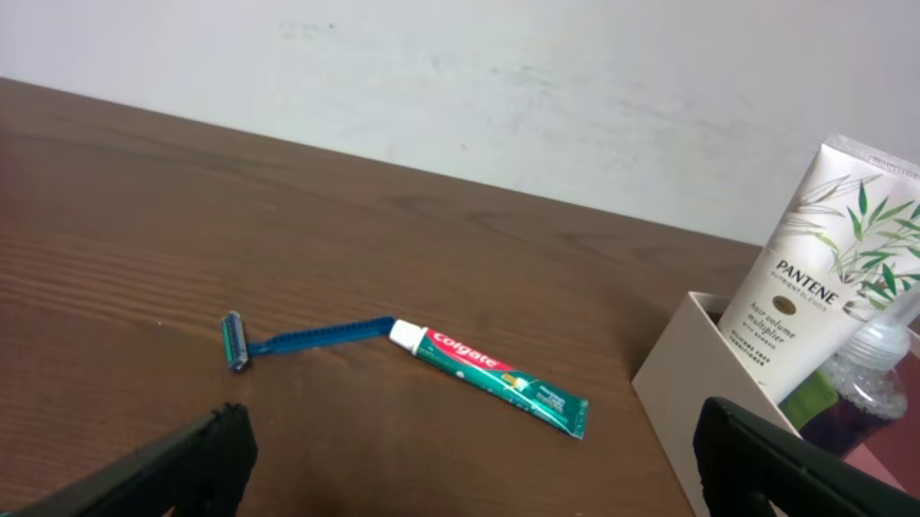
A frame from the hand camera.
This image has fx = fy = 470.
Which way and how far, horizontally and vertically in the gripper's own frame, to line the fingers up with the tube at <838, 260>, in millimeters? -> Right: 189 millimeters, down: 31 millimeters
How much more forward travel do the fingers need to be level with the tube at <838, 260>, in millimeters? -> 139 millimeters
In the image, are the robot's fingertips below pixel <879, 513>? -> No
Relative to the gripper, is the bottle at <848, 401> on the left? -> No
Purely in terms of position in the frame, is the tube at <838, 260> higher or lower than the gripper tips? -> Higher
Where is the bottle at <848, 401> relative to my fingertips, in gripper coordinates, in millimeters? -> Right: 212 millimeters, down: 110 millimeters, forward: 124 millimeters
